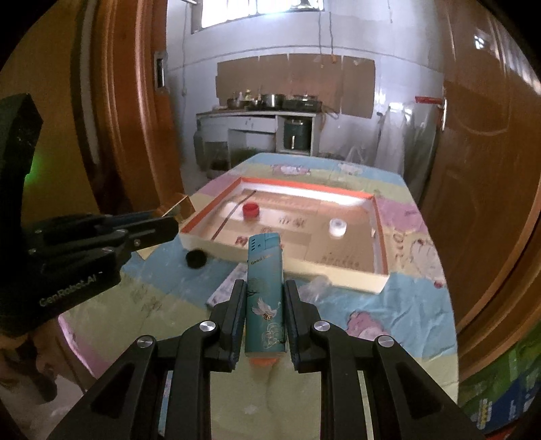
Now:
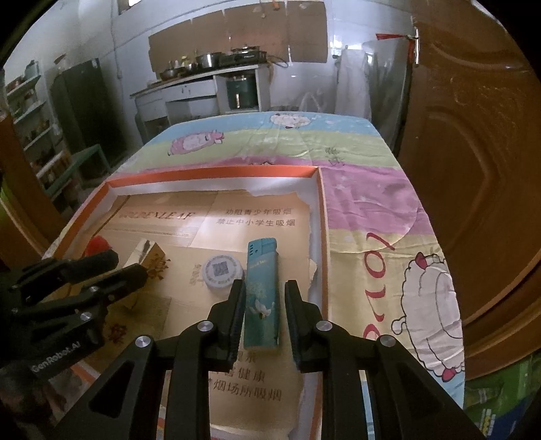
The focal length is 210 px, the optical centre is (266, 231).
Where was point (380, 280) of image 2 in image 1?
[400, 244]
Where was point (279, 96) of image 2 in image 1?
[326, 143]
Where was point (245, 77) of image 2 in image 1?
[302, 122]
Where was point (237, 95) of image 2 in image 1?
[293, 137]
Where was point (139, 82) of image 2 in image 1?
[202, 103]
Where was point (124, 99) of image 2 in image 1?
[185, 116]
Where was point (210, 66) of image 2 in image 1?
[273, 106]
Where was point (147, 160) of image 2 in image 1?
[256, 173]
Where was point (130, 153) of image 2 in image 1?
[181, 167]
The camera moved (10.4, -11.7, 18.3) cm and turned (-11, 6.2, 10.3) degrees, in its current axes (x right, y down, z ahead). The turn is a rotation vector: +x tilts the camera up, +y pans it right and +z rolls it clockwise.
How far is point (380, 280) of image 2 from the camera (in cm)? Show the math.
In image 1: (400, 244)
Lens distortion: too large to triangulate
Estimated depth: about 14.5 cm
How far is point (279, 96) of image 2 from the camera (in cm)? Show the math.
In image 1: (326, 143)
Lens distortion: too large to triangulate
Estimated depth: about 161.2 cm
